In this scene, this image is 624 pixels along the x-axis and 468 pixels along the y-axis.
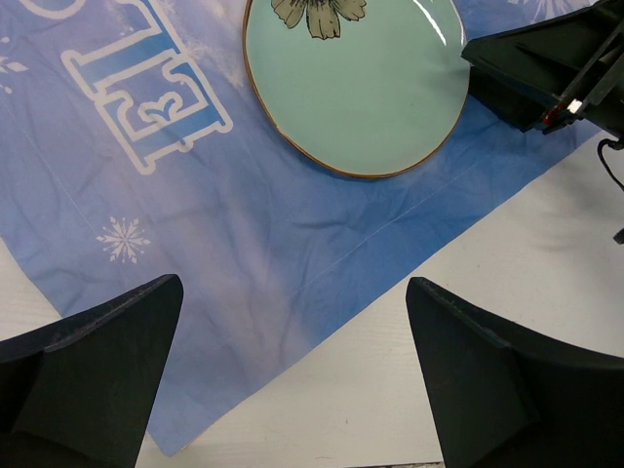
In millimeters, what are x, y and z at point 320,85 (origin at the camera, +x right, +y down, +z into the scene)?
(10, -125, 307)

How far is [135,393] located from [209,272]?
0.597ft

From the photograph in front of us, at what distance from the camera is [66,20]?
0.835ft

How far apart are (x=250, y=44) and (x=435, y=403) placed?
0.275 metres

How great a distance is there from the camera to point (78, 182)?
0.261m

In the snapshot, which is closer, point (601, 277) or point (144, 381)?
point (144, 381)

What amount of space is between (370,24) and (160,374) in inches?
12.40

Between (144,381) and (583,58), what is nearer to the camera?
(144,381)

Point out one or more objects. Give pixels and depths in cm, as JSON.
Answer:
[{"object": "blue placemat", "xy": [293, 224], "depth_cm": 30.7}]

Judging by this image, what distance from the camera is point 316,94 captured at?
30.6 cm

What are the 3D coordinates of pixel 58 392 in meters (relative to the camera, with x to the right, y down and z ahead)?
(-0.051, 0.031, 0.077)

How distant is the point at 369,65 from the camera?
0.320 metres

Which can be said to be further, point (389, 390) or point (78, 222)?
point (389, 390)

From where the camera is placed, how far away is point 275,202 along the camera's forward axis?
0.302 m

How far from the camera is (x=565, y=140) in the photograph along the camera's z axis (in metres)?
0.397

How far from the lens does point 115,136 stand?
266mm

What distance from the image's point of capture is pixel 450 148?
352 millimetres

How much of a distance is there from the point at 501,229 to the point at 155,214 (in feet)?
1.052
